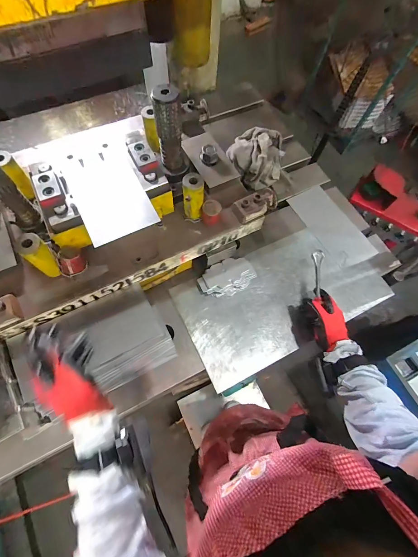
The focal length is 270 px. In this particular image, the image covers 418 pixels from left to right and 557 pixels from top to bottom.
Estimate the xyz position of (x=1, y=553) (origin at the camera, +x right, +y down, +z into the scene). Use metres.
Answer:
(-0.821, 1.090, 1.082)

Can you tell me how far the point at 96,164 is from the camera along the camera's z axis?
0.528 metres

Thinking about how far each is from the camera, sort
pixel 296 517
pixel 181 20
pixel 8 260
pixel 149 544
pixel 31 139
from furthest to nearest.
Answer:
pixel 31 139 → pixel 8 260 → pixel 149 544 → pixel 181 20 → pixel 296 517

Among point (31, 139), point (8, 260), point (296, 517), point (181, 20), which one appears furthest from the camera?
point (31, 139)

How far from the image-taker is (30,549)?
117.2cm

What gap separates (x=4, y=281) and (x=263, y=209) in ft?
1.734

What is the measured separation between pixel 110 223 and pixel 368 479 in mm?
475

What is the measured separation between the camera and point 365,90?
199.4cm

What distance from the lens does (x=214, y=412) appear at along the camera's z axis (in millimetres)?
1355

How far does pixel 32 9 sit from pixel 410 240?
145.0 centimetres

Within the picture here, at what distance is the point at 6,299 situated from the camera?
46.6 centimetres

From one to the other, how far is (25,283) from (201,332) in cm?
37.0

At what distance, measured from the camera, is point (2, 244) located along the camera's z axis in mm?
518

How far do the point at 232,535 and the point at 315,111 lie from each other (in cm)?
260.3

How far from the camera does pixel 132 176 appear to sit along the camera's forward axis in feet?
1.706

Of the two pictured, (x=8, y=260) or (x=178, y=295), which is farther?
(x=178, y=295)

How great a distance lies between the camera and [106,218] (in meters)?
0.484

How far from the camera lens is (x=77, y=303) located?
1.740 feet

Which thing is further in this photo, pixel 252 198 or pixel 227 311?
pixel 227 311

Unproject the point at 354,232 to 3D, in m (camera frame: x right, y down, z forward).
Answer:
(0.409, -0.130, 0.768)

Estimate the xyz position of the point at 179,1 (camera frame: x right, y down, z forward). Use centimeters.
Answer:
(-2.8, -26.6, 26.3)

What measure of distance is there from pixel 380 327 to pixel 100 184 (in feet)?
5.460

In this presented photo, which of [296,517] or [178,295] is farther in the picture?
[178,295]
